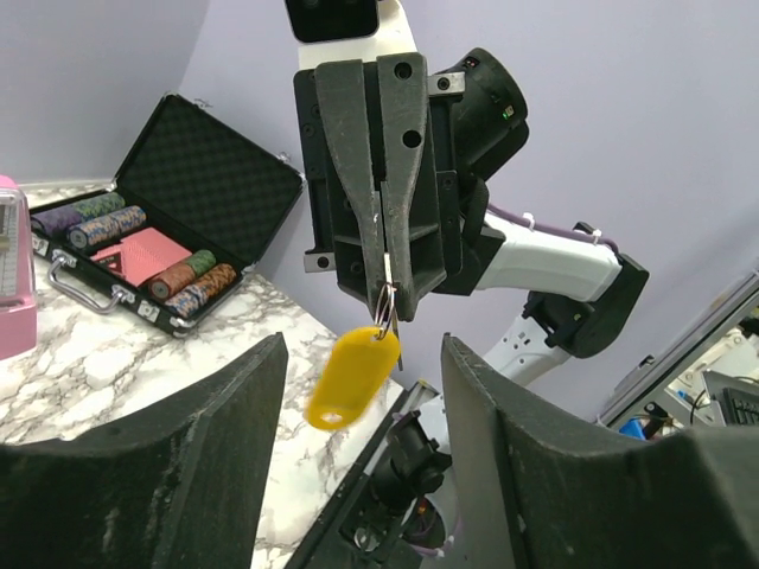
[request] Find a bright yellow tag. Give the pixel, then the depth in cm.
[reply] (x=350, y=379), 14.8 cm
